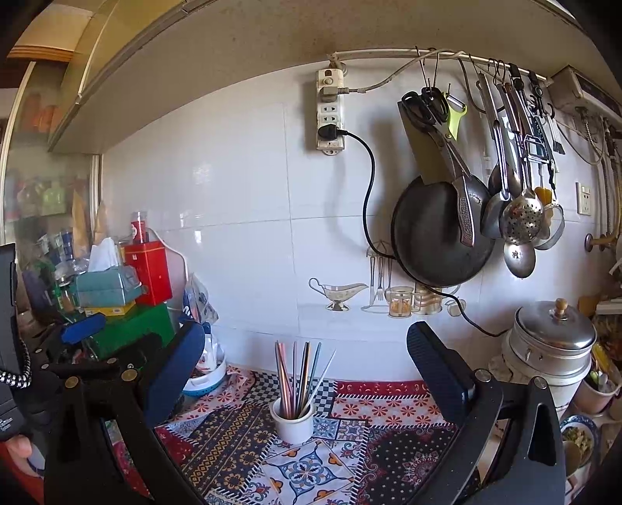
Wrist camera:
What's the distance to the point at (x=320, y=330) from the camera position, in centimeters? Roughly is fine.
56 cm.
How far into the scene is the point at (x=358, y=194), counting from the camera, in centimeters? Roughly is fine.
It's 48 cm away.
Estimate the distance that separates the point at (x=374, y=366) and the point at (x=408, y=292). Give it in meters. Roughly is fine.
Somewhere around 0.21 m.
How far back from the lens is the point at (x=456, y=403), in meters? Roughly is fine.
Maybe 0.06 m.
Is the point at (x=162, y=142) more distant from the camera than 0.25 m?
yes
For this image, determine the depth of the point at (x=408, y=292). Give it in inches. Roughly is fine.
The depth is 19 in.
